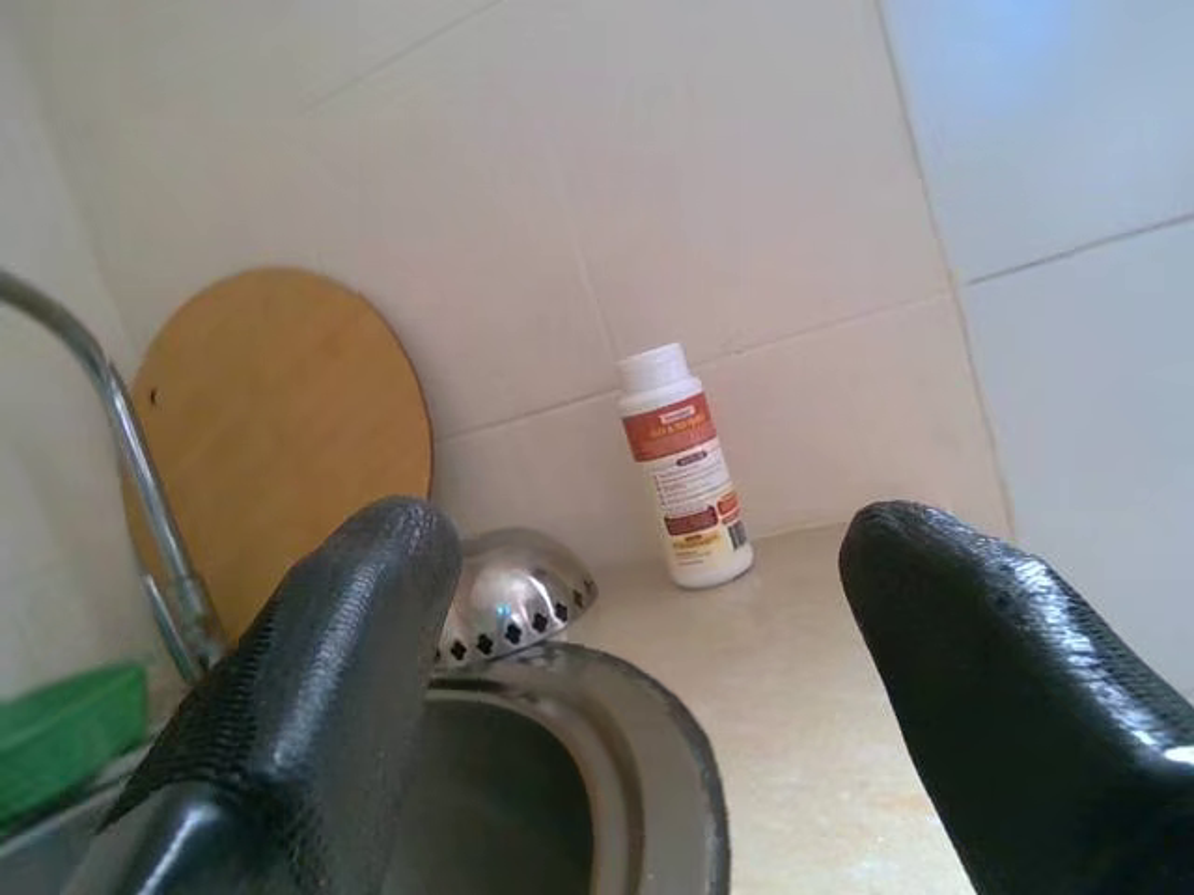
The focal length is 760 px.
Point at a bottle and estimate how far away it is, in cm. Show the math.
Location: (680, 465)
Opposite edges: (644, 351), (719, 583)
Apparent span = sqrt((719 - 644)^2 + (583 - 351)^2) = 244 px
True span: about 13.5 cm
Depth = focal length * true span / apparent span = 760 * 13.5 / 244 = 42.0 cm
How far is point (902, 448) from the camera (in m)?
0.443
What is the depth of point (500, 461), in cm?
53.7
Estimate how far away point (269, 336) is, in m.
0.569
